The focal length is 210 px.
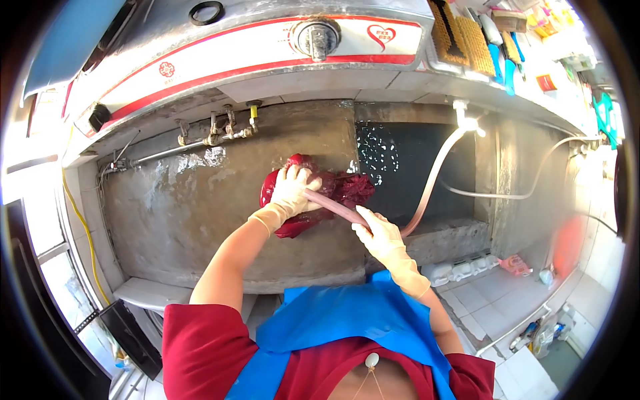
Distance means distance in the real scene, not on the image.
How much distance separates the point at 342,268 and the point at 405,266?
352 millimetres

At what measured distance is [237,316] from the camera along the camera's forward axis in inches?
8.43

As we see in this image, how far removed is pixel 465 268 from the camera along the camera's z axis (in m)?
1.181

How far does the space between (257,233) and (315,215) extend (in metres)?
0.212

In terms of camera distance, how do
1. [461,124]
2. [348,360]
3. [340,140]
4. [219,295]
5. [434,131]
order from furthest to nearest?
[434,131] → [340,140] → [461,124] → [219,295] → [348,360]

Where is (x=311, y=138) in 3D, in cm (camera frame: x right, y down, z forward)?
(-1.9, -15.2, 58.0)

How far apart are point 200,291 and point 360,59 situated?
0.386 meters

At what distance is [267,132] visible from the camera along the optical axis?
0.572 metres

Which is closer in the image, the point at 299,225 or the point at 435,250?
the point at 299,225

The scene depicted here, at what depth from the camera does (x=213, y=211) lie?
60.6 centimetres

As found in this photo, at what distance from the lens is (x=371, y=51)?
0.209 metres

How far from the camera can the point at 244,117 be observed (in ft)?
1.823

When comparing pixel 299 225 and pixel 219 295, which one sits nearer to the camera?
pixel 219 295

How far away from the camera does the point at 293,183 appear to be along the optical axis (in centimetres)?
50.7

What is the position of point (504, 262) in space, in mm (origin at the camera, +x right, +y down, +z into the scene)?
(1499, 568, 1058)

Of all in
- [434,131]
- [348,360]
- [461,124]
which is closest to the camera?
[348,360]

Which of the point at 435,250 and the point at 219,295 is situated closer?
the point at 219,295

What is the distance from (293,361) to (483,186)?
0.964 meters

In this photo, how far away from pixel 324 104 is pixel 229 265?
18.75 inches

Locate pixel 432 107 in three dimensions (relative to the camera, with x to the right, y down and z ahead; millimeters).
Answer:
(407, -298, 604)

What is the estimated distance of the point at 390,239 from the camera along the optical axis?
0.378 metres

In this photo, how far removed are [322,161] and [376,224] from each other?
27.9 cm

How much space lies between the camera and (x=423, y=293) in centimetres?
33.3
